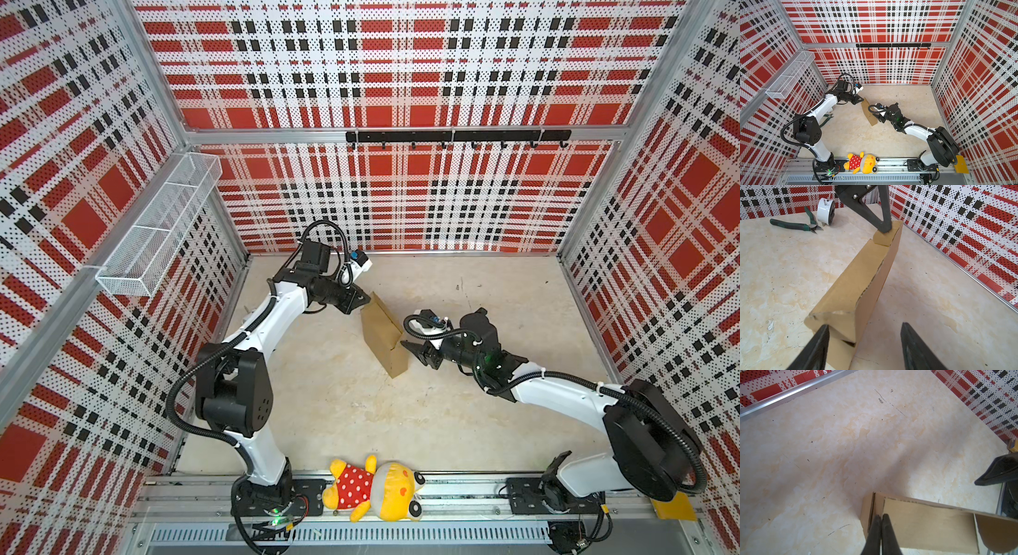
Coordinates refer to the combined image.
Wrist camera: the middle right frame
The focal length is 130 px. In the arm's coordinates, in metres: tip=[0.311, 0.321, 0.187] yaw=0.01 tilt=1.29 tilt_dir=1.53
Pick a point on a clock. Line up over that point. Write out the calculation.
Clock: pixel (825, 211)
Where the gripper would land: (860, 337)
Gap right in the picture: about -0.112 m
Gap up in the picture: about 0.402 m
Picture right, in the arm's axes = (cos(yaw), sin(yaw)) = (cos(0.01), sin(0.01)) = (1.000, 0.010)
Picture up, in the arm's axes = (-sin(yaw), cos(yaw)) = (-0.010, 1.000)
Move = gap right * picture right + gap up * picture up = -0.112 * (1.000, 0.010) + 0.402 * (-0.010, 1.000) = (-0.116, 0.401) m
Target = tip + move = (0.311, 0.321) + (-0.116, 0.401) = (0.195, 0.722) m
Distance to move = sqrt((-0.116)^2 + 0.401^2) = 0.417 m
Lined up to begin with (within 0.02 m)? 0.417 >= 0.02, so no
